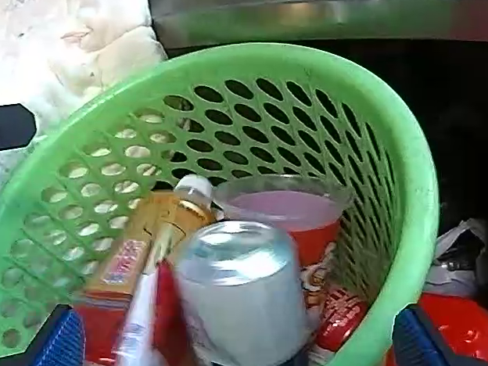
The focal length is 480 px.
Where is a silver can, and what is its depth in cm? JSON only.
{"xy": [238, 272], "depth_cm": 23.3}
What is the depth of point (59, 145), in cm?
32.5
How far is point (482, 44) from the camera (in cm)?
26.0
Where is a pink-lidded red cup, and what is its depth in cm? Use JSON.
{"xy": [303, 205], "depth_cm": 30.9}
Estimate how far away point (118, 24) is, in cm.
33.0
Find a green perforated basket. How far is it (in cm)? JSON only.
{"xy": [238, 109], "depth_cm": 34.1}
